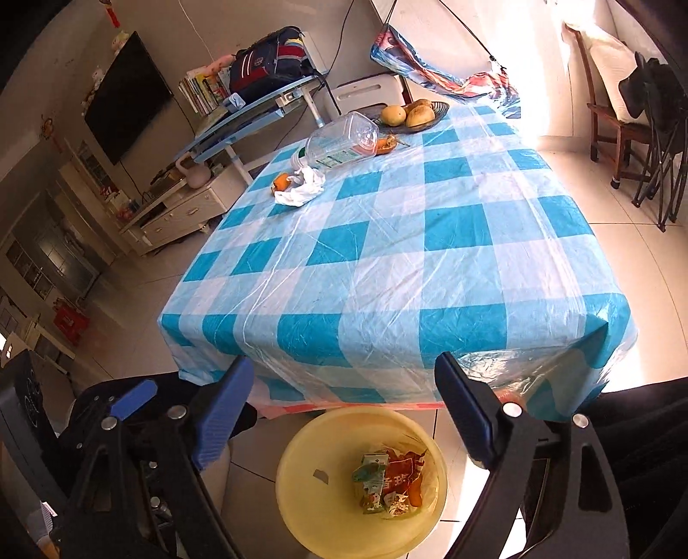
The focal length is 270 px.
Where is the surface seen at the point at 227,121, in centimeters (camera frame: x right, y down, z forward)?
(-47.2, -67.2, 83.6)

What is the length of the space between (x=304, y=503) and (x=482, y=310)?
35.6cm

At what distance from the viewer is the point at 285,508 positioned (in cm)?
24.4

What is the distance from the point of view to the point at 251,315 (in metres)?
0.23

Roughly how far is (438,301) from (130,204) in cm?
275.7

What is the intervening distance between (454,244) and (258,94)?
1.05m

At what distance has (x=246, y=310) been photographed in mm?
234

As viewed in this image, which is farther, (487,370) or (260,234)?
(260,234)

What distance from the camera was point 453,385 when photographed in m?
0.09

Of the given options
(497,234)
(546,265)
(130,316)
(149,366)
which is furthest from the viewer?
(130,316)

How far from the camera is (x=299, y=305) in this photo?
21.2 centimetres

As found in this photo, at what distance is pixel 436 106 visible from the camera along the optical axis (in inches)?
14.38

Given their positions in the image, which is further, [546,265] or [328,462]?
[328,462]

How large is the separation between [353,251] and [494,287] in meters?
0.12

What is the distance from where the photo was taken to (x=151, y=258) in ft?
6.62

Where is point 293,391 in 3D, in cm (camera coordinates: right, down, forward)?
(-6.4, 13.0, 31.4)

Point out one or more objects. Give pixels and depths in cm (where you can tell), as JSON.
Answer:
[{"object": "clear plastic bottle", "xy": [339, 142]}, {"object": "crumpled white tissue", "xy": [300, 189], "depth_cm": 31.2}, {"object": "yellow bin", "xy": [292, 456], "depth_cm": 30.1}, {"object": "milk carton", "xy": [369, 481], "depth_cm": 37.8}]

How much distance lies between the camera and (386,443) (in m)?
0.44
